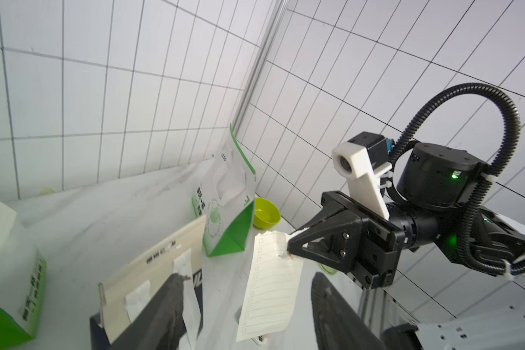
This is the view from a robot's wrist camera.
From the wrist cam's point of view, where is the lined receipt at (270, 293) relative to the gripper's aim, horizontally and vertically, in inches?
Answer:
right: 1.3, down: 5.8
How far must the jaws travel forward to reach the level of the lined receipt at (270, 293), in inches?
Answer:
3.6
